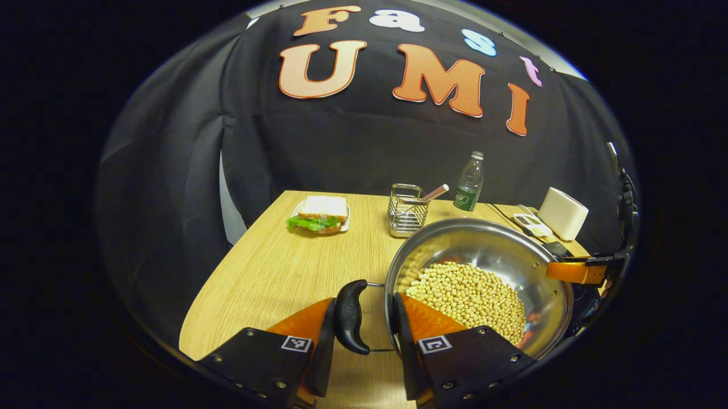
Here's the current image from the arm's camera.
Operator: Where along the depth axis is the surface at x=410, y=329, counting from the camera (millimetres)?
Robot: 78 mm
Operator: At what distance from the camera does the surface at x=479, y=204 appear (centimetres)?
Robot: 60.1 cm
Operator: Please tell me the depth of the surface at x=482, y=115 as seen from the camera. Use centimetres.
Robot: 52.0 cm
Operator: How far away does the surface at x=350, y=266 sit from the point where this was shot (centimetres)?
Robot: 30.3 cm
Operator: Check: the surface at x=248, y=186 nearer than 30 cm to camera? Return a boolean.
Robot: false
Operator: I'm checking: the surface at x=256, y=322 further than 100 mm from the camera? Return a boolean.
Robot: true
